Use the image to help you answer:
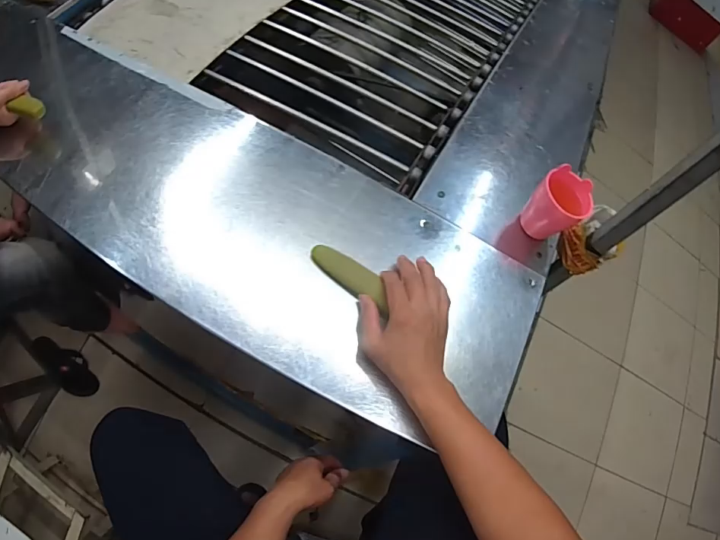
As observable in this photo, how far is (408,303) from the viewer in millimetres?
517

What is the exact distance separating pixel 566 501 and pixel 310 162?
51.57 inches

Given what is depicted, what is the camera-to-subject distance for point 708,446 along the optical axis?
1433 millimetres

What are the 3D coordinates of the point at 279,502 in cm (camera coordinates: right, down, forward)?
(-10.6, 27.7, 50.8)

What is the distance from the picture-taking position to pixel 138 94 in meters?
0.644

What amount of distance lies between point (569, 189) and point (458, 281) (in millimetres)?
210

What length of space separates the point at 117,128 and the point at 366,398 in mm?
530

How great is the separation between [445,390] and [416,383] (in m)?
0.034

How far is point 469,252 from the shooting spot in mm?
638

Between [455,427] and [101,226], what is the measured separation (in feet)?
1.629

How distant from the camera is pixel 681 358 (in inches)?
61.66

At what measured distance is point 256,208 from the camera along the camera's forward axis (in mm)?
607

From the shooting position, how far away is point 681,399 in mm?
1494

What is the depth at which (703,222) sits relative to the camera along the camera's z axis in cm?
193.1

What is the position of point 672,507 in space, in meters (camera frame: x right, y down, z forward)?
(1.147, 0.913, 1.297)

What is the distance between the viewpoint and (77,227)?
536 millimetres

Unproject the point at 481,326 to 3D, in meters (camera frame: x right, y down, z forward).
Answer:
(0.158, 0.074, 0.594)

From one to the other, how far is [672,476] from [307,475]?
1.565m
